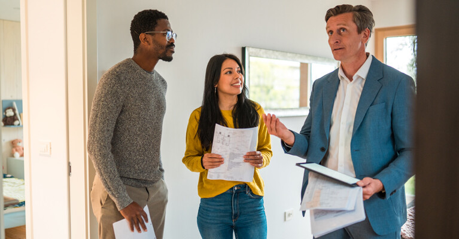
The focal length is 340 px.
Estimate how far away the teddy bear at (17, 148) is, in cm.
622.5
